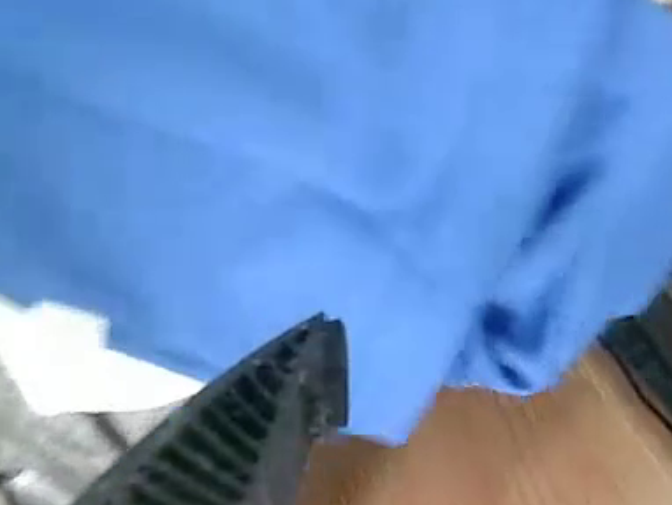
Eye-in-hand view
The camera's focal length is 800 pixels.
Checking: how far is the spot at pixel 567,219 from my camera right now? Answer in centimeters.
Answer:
22.3 cm
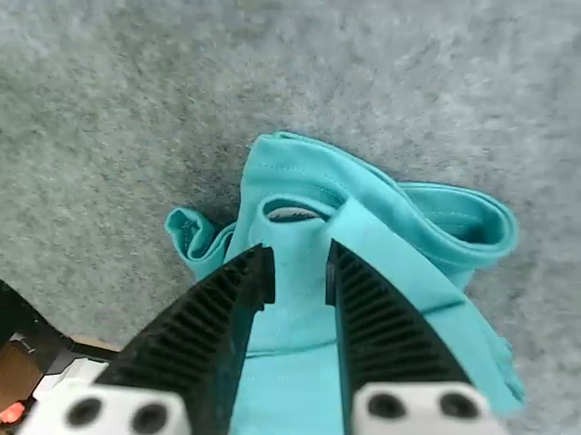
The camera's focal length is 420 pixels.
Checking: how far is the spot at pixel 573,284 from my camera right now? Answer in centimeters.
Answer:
18.9 cm
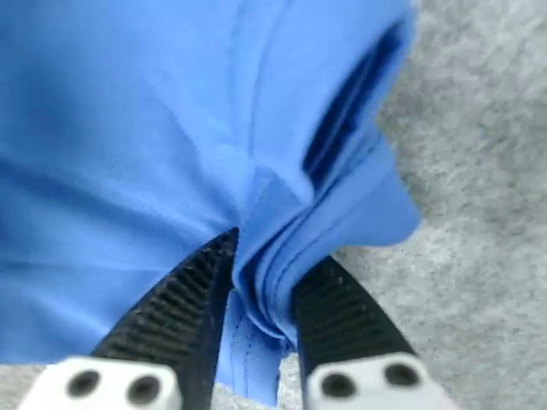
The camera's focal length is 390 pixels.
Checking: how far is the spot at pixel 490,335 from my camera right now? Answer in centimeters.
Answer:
13.8 cm
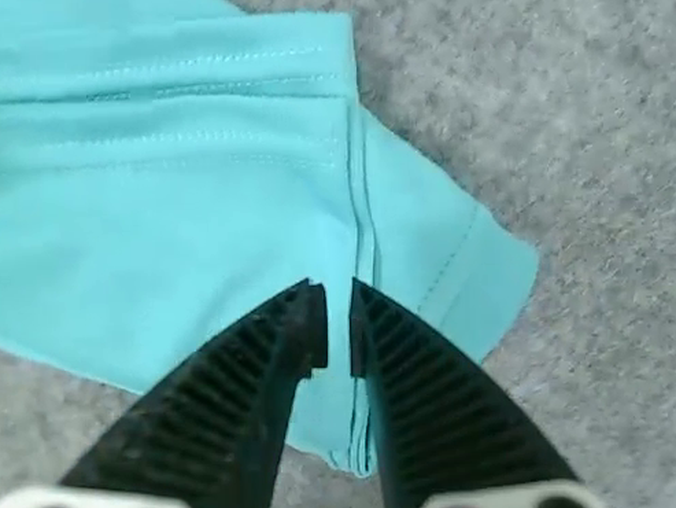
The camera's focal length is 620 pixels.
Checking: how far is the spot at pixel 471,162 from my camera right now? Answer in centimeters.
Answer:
18.6 cm
